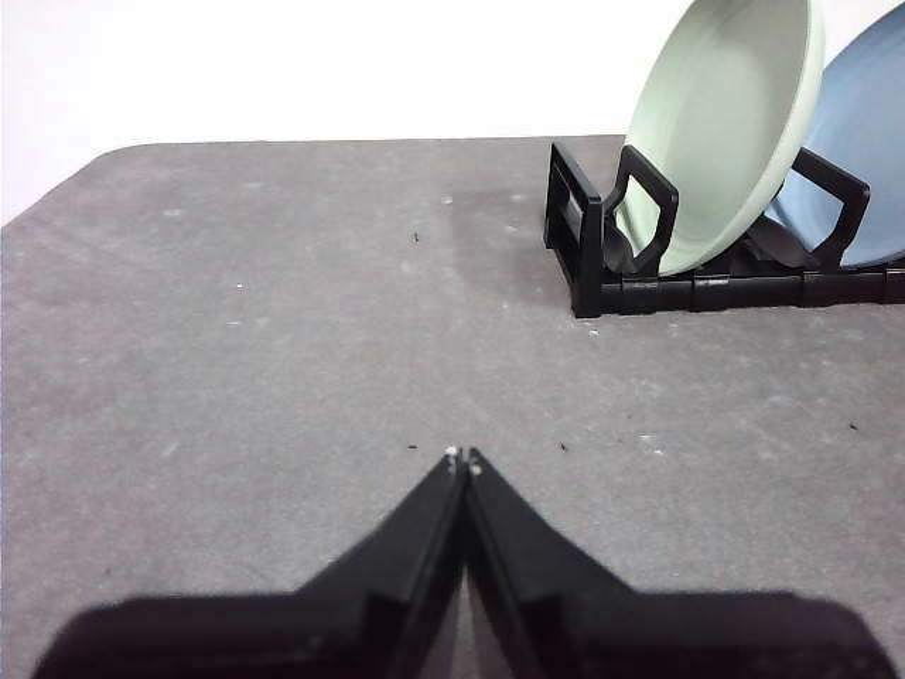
Prompt: what sideways move puts the gripper in line with the rack @ (707,276)?
1) left 0.156m
2) right 0.156m
Response: 2

Prompt: How far forward, along the gripper's axis, is the rack @ (707,276) from the tips of the jaws?
1) 0.073m
2) 0.144m
3) 0.286m
4) 0.037m
Response: 3

